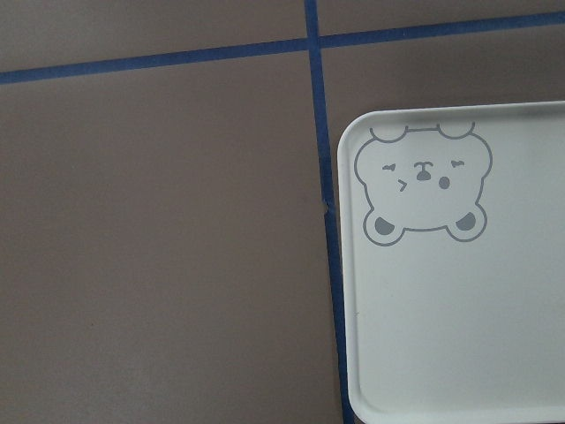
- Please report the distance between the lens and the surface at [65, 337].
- Approximately 362 mm
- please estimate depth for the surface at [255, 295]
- Approximately 355 mm
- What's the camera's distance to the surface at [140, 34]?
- Approximately 343 mm
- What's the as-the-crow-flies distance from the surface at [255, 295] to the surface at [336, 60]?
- Approximately 209 mm
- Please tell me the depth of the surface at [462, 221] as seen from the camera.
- Approximately 344 mm
